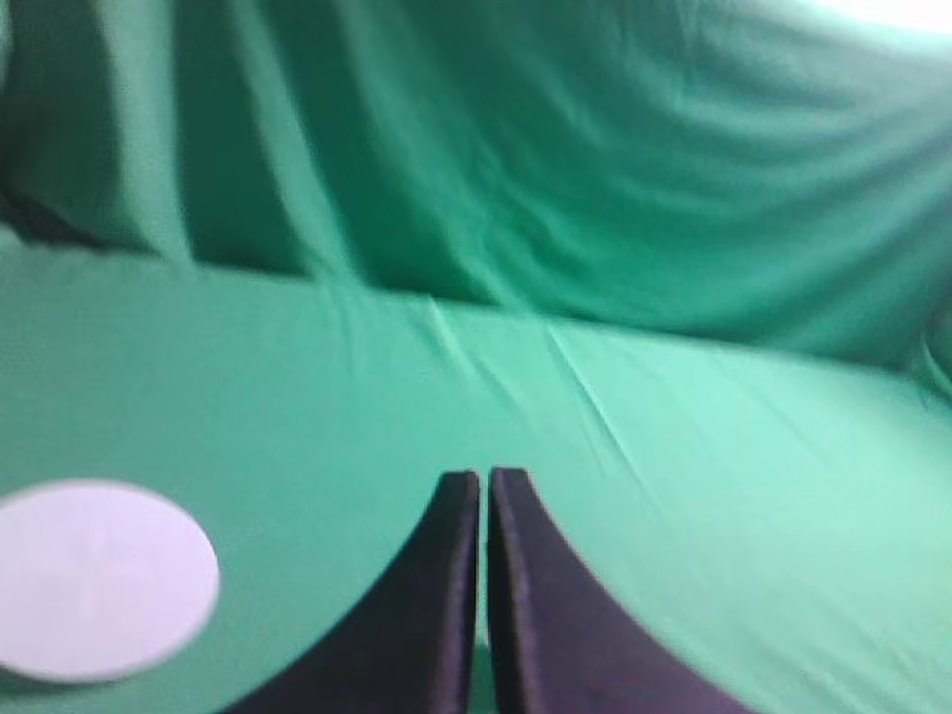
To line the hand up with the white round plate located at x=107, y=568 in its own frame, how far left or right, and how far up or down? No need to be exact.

Move the gripper 19 centimetres left and 17 centimetres down.

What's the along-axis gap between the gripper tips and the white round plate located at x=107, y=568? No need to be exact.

20 centimetres or so.

